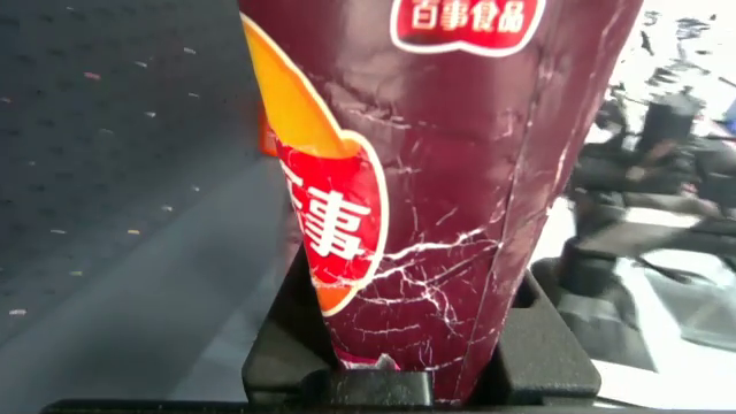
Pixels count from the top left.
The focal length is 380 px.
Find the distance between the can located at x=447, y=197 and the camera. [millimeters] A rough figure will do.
Close to 52 millimetres.

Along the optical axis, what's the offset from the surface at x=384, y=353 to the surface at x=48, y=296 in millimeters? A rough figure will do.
The surface at x=48, y=296 is 284 millimetres farther back.

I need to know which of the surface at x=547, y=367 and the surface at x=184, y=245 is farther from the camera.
The surface at x=184, y=245, I'd say.

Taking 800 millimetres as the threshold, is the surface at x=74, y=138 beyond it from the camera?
no

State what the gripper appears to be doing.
Holding a packaged item

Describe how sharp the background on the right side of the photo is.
The background on the right is blurry and partly overexposed.

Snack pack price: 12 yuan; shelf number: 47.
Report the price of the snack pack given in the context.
The snack pack costs 12 yuan.

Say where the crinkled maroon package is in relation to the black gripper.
Between the gripper's jaws

